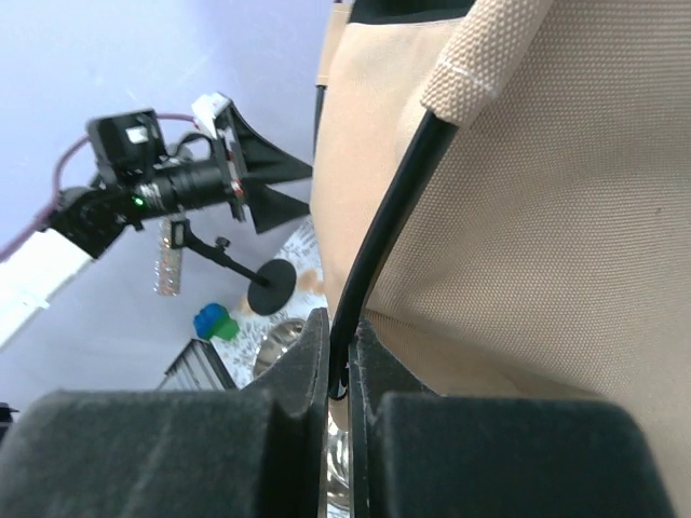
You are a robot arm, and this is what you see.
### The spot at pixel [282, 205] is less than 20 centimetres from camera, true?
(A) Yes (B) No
(B)

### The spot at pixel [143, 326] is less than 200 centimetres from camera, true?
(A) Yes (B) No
(A)

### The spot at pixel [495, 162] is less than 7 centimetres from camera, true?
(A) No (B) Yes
(A)

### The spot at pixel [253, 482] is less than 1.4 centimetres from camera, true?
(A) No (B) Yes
(A)

